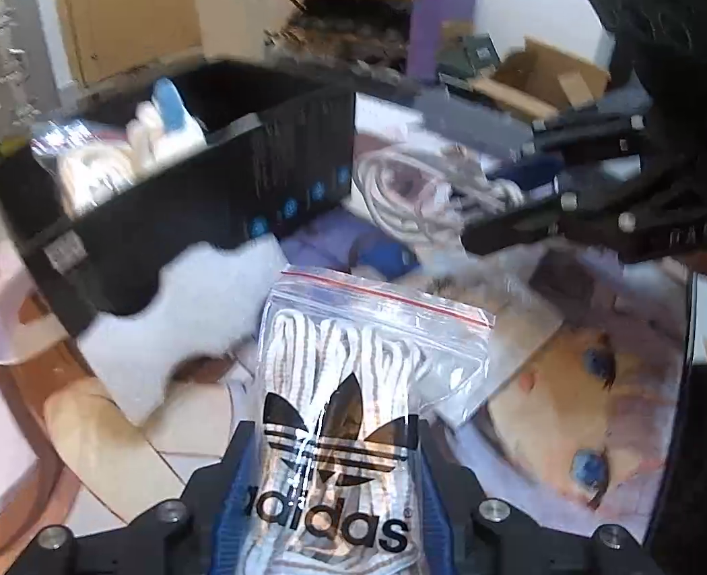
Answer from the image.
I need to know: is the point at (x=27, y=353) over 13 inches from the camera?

No

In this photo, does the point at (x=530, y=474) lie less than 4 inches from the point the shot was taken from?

No

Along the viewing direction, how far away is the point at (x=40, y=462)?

5 inches

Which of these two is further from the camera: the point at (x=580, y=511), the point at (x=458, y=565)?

The point at (x=580, y=511)

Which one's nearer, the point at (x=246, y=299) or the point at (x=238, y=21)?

The point at (x=246, y=299)

